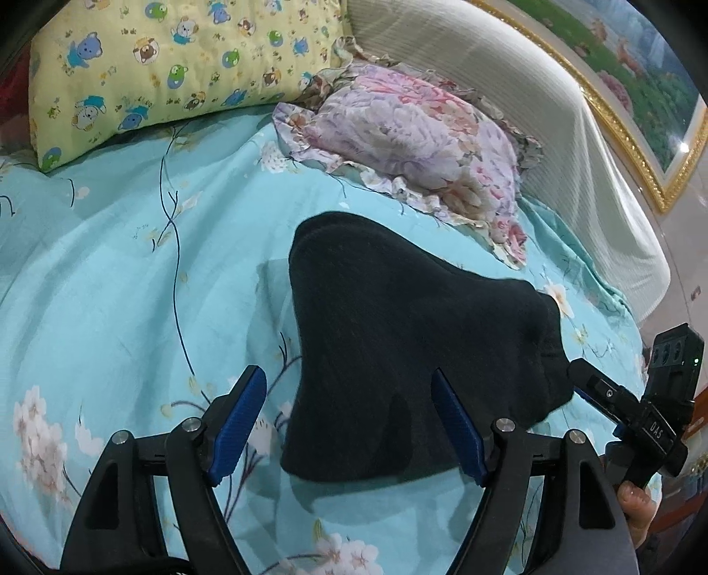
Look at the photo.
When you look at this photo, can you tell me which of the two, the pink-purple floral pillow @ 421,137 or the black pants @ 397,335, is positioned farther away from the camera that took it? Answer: The pink-purple floral pillow
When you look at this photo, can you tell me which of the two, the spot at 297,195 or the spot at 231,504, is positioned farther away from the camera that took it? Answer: The spot at 297,195
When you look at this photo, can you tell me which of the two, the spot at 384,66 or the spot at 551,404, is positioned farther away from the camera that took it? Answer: The spot at 384,66
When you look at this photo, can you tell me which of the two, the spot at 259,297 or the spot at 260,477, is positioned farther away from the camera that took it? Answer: The spot at 259,297
